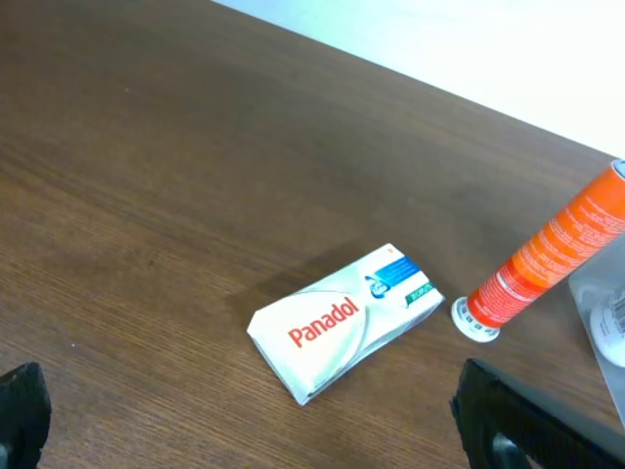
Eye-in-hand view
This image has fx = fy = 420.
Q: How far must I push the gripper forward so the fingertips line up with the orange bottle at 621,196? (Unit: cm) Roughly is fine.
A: approximately 12 cm
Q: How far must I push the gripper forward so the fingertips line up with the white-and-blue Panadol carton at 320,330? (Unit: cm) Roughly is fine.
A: approximately 11 cm
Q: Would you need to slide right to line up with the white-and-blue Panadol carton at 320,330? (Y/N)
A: Y
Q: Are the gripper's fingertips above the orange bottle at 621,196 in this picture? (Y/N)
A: N
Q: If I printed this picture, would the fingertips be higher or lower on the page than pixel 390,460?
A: higher
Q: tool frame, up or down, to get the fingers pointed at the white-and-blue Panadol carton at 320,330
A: down
